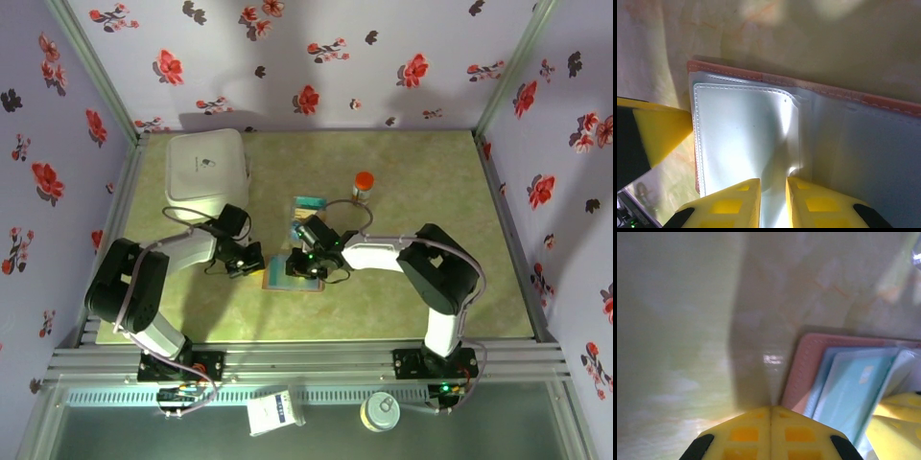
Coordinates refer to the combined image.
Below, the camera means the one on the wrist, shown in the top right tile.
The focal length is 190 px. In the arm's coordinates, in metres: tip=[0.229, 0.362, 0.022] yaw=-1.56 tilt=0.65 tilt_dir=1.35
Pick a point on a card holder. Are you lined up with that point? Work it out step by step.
Card holder: at (745, 127)
Where the gripper would land if it went straight down: (778, 182)
Gap right in the picture ≈ -0.019 m
Gap up in the picture ≈ 0.027 m
Picture right, in the arm's axes = (cos(yaw), sin(yaw)) = (cos(-1.56), sin(-1.56)) = (0.011, -1.000)
Picture up, in the arm's axes = (-sin(yaw), cos(yaw)) = (1.000, 0.011)
Move = gap right * picture right + gap up * picture up = -0.019 * (0.011, -1.000) + 0.027 * (1.000, 0.011) = (0.027, 0.019) m
Target = tip + move = (0.229, 0.362) + (0.027, 0.019) = (0.256, 0.381) m
Length of the move = sqrt(0.027^2 + 0.019^2) = 0.033 m
Lined up (within 0.02 m)? 0.033 >= 0.02, so no
